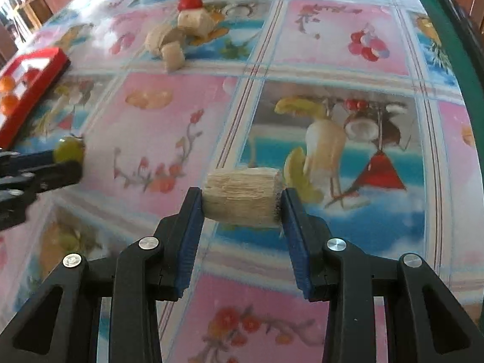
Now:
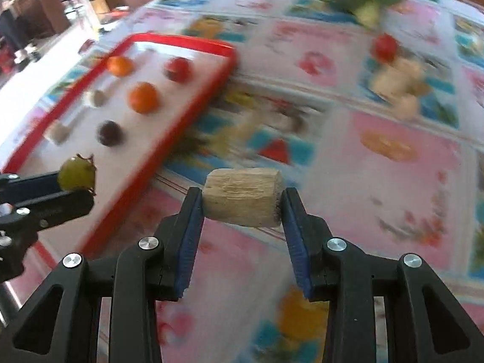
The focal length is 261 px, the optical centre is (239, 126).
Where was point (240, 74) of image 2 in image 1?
[70, 69]
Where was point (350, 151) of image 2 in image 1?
[112, 109]
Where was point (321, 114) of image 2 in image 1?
[103, 85]
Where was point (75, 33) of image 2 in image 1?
hidden
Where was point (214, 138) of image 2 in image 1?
[39, 122]
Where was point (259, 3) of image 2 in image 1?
[114, 3]
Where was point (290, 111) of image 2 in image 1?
[86, 89]
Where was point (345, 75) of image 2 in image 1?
[141, 45]
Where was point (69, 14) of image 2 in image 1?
[17, 44]
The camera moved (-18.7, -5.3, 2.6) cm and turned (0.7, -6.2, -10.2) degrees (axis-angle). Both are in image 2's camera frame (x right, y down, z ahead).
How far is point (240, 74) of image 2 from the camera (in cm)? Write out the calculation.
In image 1: (70, 69)
Lens distortion: too large to triangulate
Estimated depth ≈ 30.0 cm
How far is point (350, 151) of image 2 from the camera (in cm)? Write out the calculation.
In image 1: (112, 109)
Lens distortion: too large to triangulate
Estimated depth ≈ 21.1 cm
